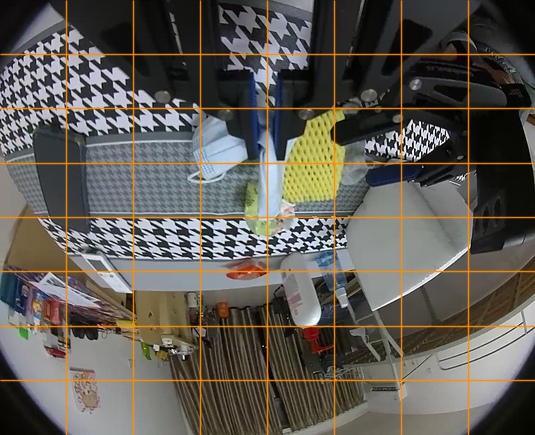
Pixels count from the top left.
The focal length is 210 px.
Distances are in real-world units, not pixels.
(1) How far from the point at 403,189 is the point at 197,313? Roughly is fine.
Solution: 307 cm
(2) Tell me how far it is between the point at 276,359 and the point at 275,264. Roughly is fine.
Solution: 362 cm
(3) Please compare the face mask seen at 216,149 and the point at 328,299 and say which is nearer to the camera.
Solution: the face mask seen at 216,149
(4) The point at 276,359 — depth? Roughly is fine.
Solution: 291 cm
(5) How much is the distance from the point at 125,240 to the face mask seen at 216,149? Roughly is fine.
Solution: 24 cm
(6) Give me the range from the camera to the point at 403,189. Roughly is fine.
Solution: 22 cm
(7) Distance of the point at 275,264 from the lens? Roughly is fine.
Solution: 42 cm
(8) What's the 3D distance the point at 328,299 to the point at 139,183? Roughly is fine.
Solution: 300 cm
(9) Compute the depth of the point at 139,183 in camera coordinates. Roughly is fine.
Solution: 19 cm
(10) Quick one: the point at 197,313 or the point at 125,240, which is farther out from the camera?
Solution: the point at 197,313
